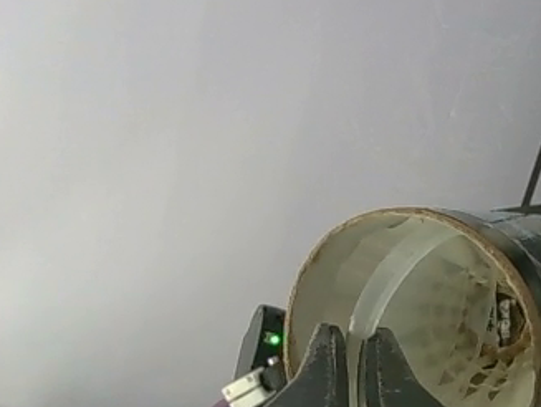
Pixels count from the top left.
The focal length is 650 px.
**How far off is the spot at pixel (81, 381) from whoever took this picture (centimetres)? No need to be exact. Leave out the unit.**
85

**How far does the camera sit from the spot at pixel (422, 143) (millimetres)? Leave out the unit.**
775

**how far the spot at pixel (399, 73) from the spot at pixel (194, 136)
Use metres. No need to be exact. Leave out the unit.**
0.25

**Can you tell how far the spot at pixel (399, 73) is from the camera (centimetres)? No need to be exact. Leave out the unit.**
76

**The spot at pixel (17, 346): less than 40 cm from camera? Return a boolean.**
false

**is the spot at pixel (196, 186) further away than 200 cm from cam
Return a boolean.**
false

